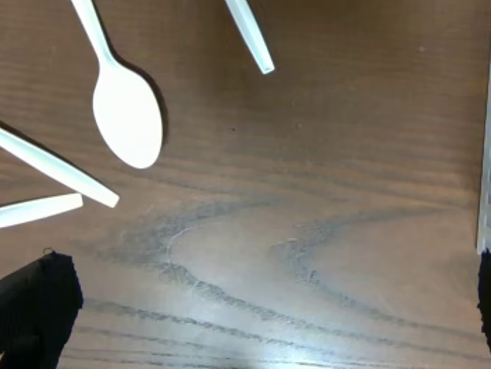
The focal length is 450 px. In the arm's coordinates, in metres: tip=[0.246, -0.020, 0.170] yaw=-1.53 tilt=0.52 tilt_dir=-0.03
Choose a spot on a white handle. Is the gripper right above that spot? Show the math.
White handle: at (21, 148)
Where the gripper would land: (261, 192)
Gap right in the image ≈ -0.148 m
Gap up in the image ≈ 0.026 m
Image right, in the arm's axes = (cos(yaw), sin(yaw)) = (cos(-1.53), sin(-1.53)) = (0.041, -0.999)
Image up, in the arm's axes = (-sin(yaw), cos(yaw)) = (0.999, 0.041)
Move = gap right * image right + gap up * image up = -0.148 * (0.041, -0.999) + 0.026 * (0.999, 0.041) = (0.020, 0.149) m
Target = tip + move = (0.246, -0.020) + (0.020, 0.149) = (0.266, 0.129) m
Length of the move = sqrt(0.020^2 + 0.149^2) = 0.150 m
Lined up (within 0.02 m)? 0.150 >= 0.02, so no
